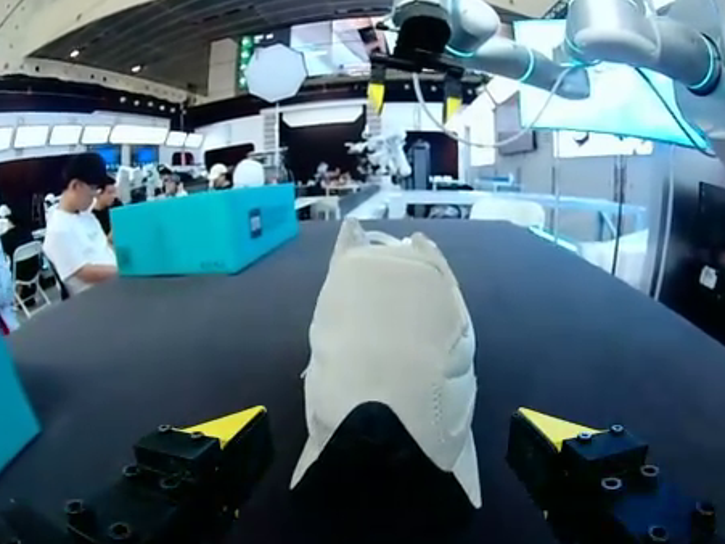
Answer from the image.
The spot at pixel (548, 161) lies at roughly 4507 mm from the camera.
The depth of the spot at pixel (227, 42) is 6093 mm.
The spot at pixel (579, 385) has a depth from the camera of 211 mm.
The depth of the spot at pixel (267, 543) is 114 mm.
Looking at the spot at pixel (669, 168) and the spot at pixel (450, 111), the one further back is the spot at pixel (669, 168).
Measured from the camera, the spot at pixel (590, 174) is 3465 mm away.
